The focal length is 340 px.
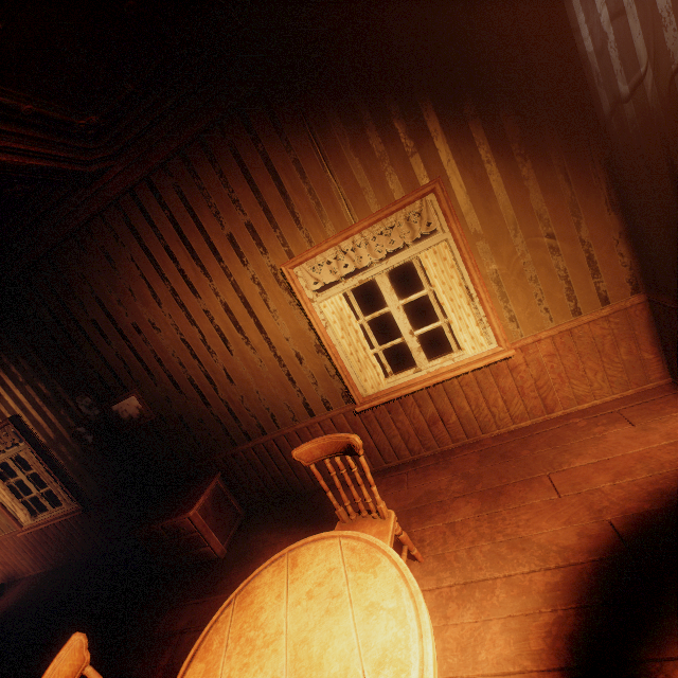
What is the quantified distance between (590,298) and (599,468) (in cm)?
138

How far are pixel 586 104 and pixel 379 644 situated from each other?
356 centimetres

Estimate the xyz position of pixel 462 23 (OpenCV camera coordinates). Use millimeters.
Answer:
(884, -2257, 2428)

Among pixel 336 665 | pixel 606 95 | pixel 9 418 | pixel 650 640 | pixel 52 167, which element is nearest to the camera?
pixel 336 665

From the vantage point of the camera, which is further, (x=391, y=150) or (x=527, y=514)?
(x=391, y=150)

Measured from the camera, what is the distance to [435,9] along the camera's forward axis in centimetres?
243

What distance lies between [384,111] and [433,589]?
3572 mm

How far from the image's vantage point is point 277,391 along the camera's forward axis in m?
3.74

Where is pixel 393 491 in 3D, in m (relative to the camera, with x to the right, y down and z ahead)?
(0.55, 1.53, 3.41)

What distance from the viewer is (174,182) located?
125 inches

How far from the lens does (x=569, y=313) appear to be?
295cm

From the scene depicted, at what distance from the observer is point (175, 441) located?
4250 mm

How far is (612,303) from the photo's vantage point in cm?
287

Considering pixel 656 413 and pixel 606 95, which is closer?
pixel 606 95

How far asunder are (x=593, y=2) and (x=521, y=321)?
2.13 metres

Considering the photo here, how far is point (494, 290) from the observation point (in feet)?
9.83

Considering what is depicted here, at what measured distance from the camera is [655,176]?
86.0 inches

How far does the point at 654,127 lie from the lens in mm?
2029

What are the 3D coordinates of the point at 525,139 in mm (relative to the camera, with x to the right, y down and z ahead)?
(1428, -1526, 2590)

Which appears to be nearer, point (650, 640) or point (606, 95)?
point (650, 640)

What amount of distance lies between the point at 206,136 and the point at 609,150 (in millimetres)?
3228

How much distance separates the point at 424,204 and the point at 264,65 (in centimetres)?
167

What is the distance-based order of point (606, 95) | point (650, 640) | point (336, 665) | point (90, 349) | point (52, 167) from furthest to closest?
point (90, 349)
point (52, 167)
point (606, 95)
point (650, 640)
point (336, 665)
